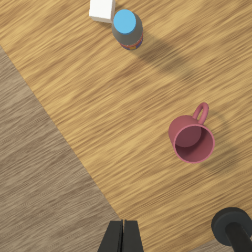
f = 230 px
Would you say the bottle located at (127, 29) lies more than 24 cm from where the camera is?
yes

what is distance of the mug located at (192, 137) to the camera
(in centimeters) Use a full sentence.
From the lens, the mug located at (192, 137) is about 47.5 cm away.

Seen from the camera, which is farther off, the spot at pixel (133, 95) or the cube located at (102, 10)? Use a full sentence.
From the camera's viewpoint, the farther of the spot at pixel (133, 95) and the cube located at (102, 10) is the spot at pixel (133, 95).

